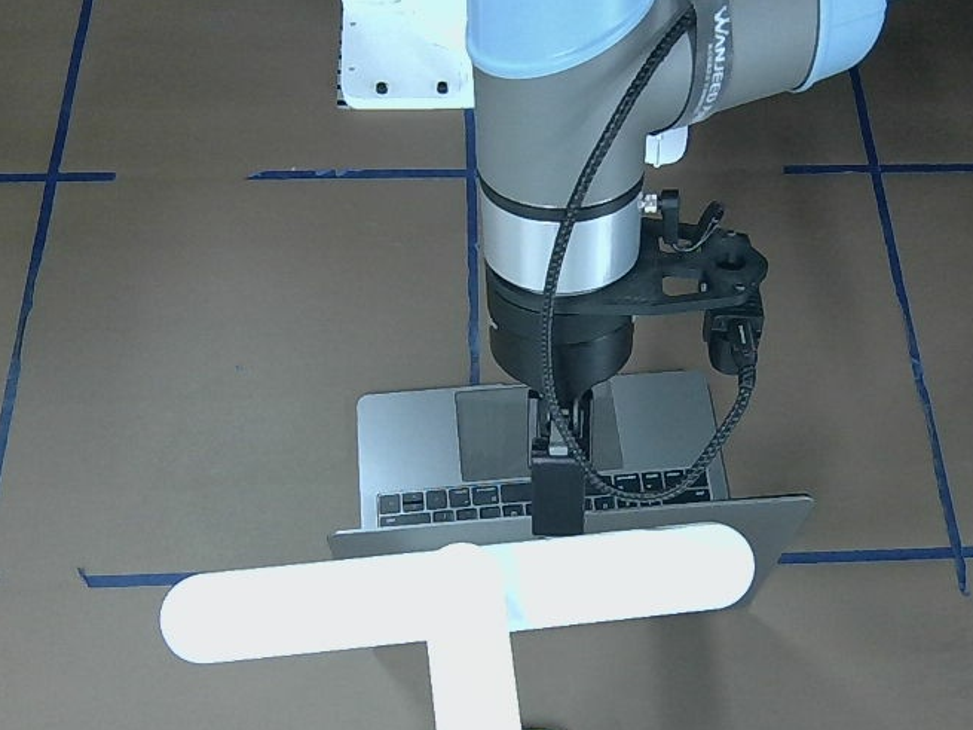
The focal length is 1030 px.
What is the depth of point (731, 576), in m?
0.484
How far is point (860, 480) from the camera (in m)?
0.883
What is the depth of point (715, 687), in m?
0.807
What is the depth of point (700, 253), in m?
0.502
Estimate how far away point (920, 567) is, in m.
0.853
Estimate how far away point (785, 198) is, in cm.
100.5
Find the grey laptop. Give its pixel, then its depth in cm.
(447, 467), 86.1 cm
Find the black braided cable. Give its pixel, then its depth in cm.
(545, 314), 48.3 cm
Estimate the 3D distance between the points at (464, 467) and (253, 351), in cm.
22.2
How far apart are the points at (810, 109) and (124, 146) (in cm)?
68.6
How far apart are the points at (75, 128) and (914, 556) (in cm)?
87.7
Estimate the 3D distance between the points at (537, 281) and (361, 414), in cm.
44.4
